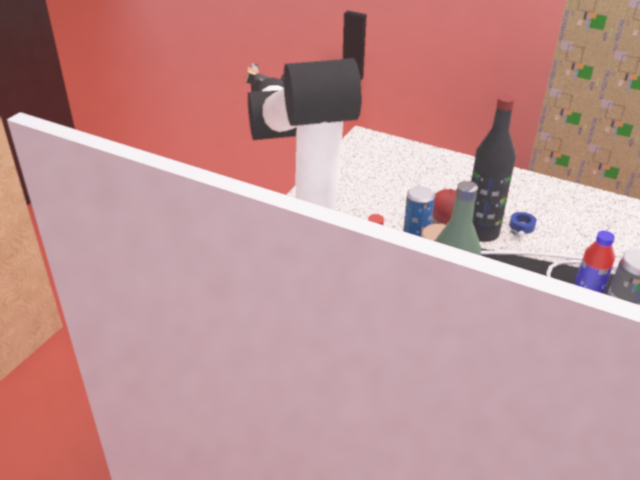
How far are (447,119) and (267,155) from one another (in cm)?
87.2

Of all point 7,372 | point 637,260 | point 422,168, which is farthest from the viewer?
point 7,372

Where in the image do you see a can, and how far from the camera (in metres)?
(418, 210), 1.335 metres

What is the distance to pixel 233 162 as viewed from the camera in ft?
9.74

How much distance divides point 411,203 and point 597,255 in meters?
0.34

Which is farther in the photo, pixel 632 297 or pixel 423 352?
pixel 632 297

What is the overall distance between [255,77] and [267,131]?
20.4 centimetres

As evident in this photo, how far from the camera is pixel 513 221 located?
146.6 centimetres

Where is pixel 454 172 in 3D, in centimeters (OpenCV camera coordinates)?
(31.0, -15.6, 164.7)

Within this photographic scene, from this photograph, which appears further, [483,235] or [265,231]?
[483,235]

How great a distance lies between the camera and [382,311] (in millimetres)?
721

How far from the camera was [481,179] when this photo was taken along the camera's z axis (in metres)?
1.36

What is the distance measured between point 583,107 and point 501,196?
1058 millimetres

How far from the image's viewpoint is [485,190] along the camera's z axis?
136.9 centimetres

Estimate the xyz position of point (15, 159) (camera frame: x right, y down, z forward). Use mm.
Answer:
(-1103, -292, 2587)

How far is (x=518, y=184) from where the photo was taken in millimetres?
1610

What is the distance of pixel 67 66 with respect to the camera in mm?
3687

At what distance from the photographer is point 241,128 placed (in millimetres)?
3194
